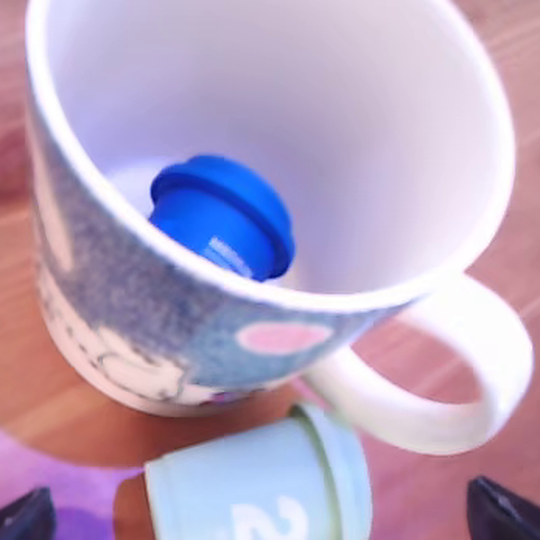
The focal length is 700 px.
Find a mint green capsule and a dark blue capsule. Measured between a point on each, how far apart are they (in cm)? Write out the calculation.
Mint green capsule: pixel (255, 514), depth: about 14.1 cm
Dark blue capsule: pixel (220, 218), depth: about 14.7 cm
Gap across the image: about 6.1 cm
Depth gap = 14.7 - 14.1 = 0.6 cm
Distance = sqrt(gap across the image^2 + depth gap^2) = sqrt(6.1^2 + 0.6^2) = 6.1 cm
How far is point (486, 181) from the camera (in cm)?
12.1
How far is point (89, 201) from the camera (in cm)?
9.6
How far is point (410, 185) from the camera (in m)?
0.139
